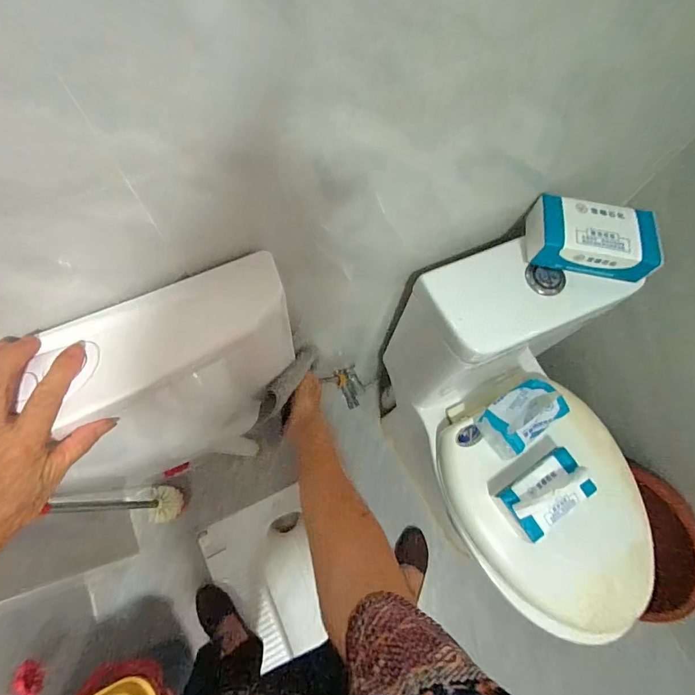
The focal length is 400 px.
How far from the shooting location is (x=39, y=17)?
17.0 cm

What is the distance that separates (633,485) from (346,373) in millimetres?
605

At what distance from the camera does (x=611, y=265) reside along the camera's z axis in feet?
1.745

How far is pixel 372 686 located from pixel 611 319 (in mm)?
1011

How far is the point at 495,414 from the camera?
0.759m

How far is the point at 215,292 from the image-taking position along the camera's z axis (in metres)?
0.351

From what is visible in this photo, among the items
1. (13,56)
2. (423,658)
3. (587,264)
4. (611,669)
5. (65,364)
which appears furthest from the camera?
(611,669)

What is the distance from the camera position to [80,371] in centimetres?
31.9

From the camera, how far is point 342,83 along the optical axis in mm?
267

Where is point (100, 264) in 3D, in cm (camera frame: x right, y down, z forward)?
(-18.9, -6.3, 30.6)

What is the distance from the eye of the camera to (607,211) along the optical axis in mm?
539

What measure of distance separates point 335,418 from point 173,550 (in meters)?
0.558

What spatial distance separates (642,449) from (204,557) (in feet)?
3.803

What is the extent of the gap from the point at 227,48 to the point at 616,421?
3.988 feet

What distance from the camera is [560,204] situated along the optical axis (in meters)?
0.543

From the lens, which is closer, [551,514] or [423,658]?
[423,658]

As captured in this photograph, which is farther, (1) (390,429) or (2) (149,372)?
(1) (390,429)

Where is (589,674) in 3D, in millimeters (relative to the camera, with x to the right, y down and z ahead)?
(593, 802, 1012)

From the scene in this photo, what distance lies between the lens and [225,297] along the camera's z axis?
13.77 inches

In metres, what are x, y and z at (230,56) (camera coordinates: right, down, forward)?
(-0.064, -0.158, 0.216)

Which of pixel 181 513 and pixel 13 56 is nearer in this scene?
pixel 13 56

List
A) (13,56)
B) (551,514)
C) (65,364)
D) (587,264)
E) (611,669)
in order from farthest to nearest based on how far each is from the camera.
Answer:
1. (611,669)
2. (551,514)
3. (587,264)
4. (65,364)
5. (13,56)

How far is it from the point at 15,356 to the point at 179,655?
1.036m
